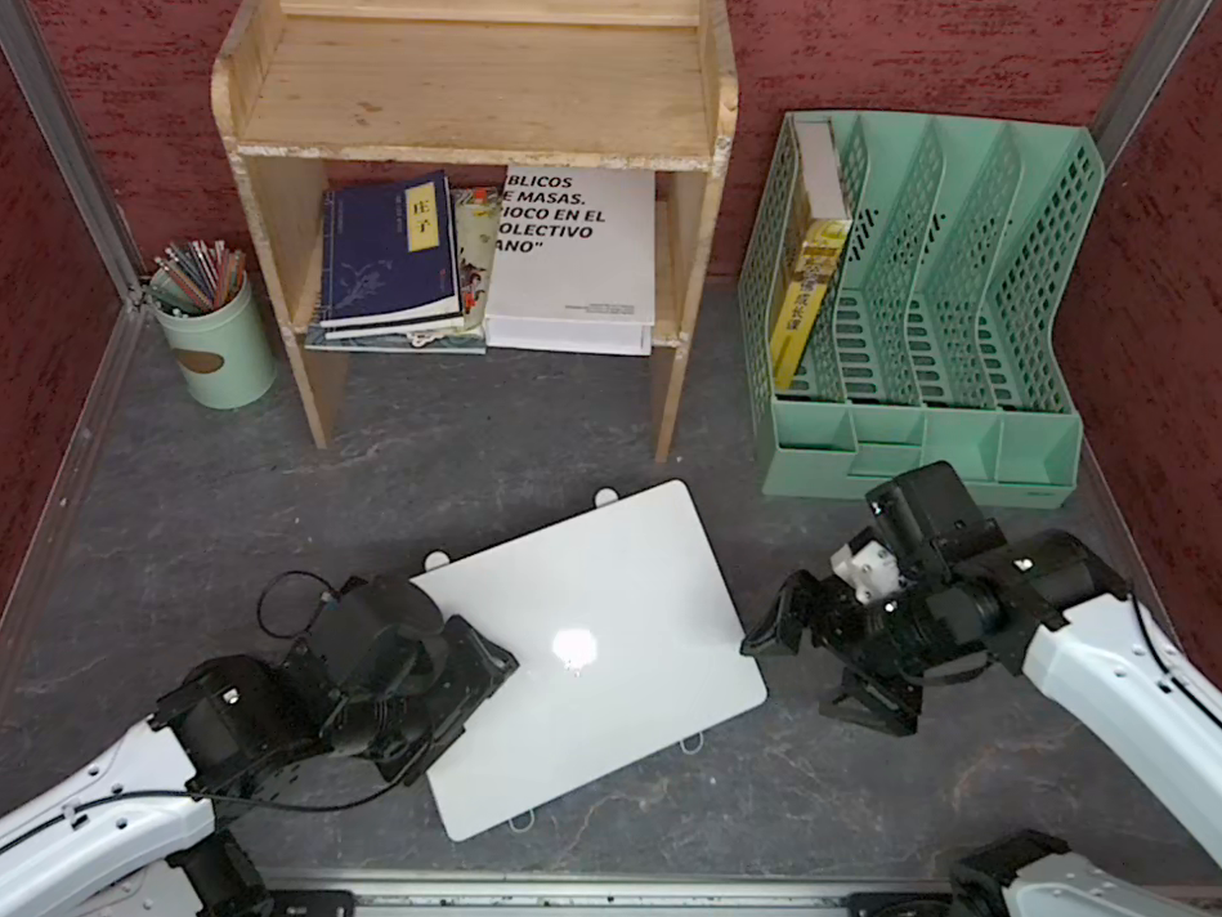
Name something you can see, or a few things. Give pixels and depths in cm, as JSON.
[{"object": "green pencil cup", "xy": [235, 370], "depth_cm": 106.3}, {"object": "yellow book", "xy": [791, 352], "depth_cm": 106.1}]
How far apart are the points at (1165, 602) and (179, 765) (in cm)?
100.4
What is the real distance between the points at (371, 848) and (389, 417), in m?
0.462
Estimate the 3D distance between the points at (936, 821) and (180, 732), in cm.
65.8
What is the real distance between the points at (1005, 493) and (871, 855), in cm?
40.5
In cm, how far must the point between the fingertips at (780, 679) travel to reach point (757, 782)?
13.4
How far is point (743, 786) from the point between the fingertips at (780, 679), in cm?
13.7
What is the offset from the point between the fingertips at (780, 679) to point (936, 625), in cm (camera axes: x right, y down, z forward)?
7.2, -8.2, -13.4
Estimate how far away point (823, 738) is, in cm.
86.4
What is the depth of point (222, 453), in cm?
106.4
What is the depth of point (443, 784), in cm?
76.8
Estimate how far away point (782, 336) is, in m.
1.037
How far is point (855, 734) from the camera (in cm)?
87.0
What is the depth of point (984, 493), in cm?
100.6
